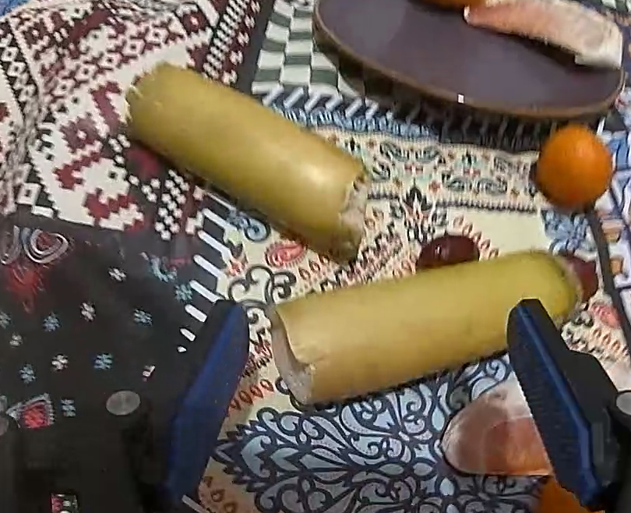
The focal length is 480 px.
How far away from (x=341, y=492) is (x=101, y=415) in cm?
8.5

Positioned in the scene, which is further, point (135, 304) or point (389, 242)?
point (389, 242)

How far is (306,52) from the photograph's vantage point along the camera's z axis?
0.792 ft

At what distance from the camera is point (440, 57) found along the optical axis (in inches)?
9.56

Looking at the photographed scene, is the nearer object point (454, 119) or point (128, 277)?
point (128, 277)

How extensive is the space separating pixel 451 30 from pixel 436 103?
0.256 ft

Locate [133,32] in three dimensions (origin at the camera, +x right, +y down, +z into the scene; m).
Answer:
(-0.099, -0.112, 0.218)

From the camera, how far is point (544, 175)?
19.6 cm

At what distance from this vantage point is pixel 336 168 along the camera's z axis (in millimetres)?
168

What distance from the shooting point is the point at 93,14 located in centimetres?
24.1

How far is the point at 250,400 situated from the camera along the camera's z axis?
0.150 metres

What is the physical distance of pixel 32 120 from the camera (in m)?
0.200

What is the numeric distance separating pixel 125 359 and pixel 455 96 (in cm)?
17.1

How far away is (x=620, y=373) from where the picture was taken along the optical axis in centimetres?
14.2

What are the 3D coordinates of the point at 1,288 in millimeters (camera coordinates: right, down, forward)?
(-129, 18, 166)

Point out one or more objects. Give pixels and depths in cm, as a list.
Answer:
- pinkish pomelo wedge [495,439]: 13.9 cm
- small mandarin [572,164]: 18.4 cm
- dark round plate [410,48]: 24.3 cm
- dark red fruit [445,253]: 17.6 cm
- pomelo slice [548,37]: 24.7 cm

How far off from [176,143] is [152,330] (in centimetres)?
7.2
